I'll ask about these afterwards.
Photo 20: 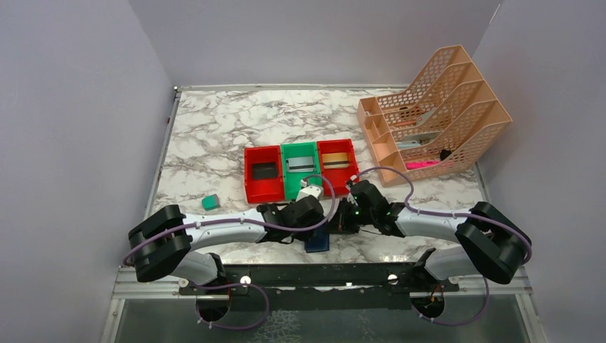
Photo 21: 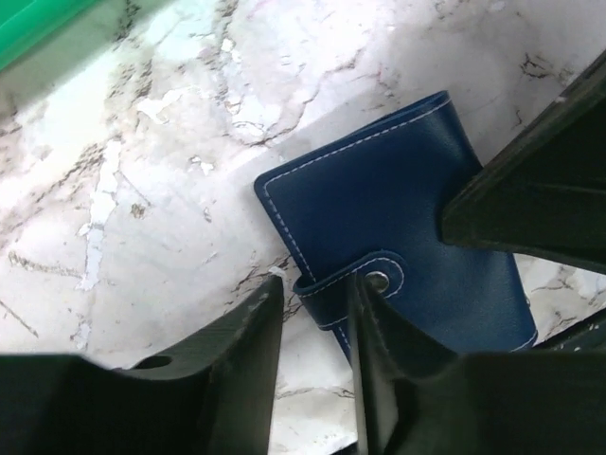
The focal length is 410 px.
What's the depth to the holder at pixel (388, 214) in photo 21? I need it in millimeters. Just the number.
142
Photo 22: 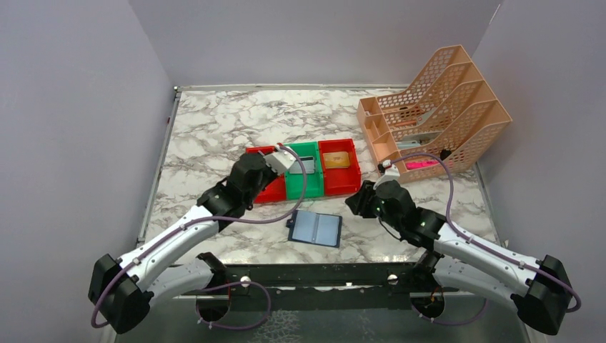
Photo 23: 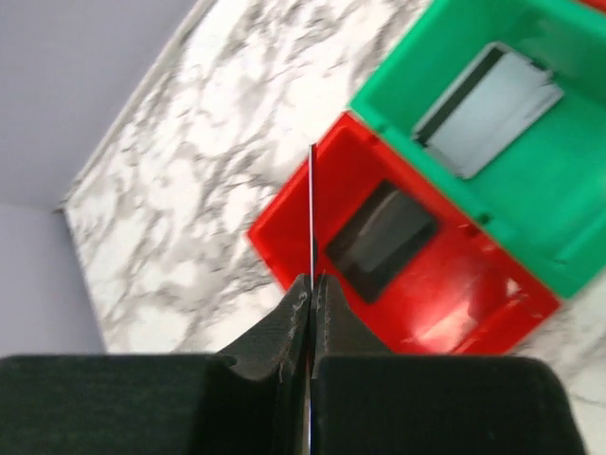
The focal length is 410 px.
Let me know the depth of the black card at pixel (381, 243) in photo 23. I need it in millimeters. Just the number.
329
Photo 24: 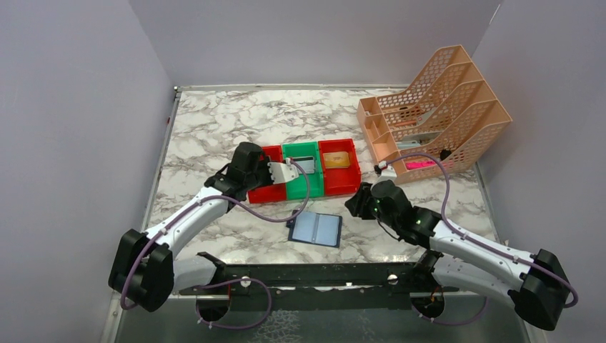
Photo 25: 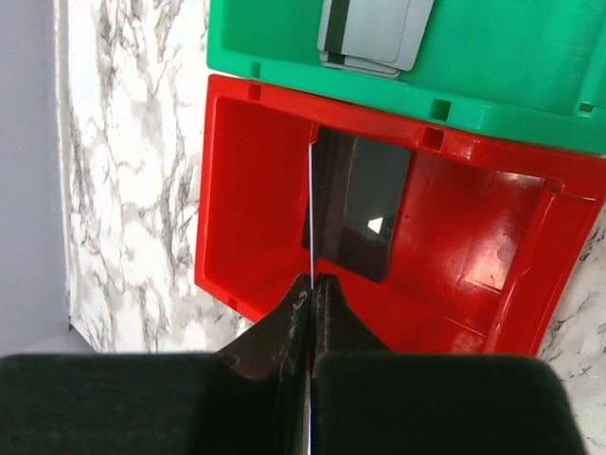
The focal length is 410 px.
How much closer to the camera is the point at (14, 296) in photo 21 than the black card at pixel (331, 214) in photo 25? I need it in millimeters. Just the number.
99
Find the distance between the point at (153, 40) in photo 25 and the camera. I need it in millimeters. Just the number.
357
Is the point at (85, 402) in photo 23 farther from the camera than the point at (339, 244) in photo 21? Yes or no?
no
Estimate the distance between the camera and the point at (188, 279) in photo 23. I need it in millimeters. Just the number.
459
